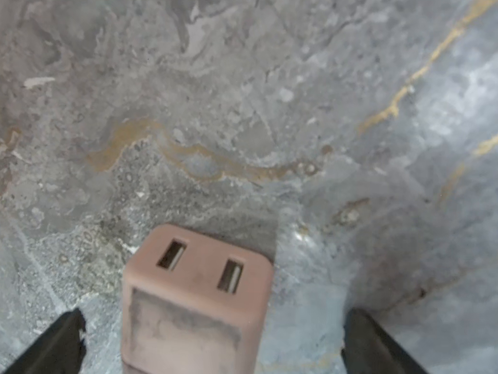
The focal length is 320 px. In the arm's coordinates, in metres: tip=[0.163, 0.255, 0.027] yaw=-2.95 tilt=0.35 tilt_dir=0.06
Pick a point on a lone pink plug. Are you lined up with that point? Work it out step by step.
Lone pink plug: pixel (189, 327)
Going straight down, the gripper lands at: (223, 332)
Gap right in the image: about -0.007 m
Gap up in the image: about 0.008 m
Image right, in the arm's axes = (cos(yaw), sin(yaw)) = (cos(-2.95), sin(-2.95)) = (-0.982, -0.190)
Image up, in the arm's axes = (-sin(yaw), cos(yaw)) = (0.190, -0.982)
Move = gap right * image right + gap up * image up = -0.007 * (-0.982, -0.190) + 0.008 * (0.190, -0.982) = (0.008, -0.007) m
New position = tip + move = (0.163, 0.255) + (0.008, -0.007) = (0.171, 0.248) m
Length of the move = sqrt(0.008^2 + (-0.007)^2) = 0.011 m
Lined up (within 0.02 m)? 0.011 < 0.02, so yes
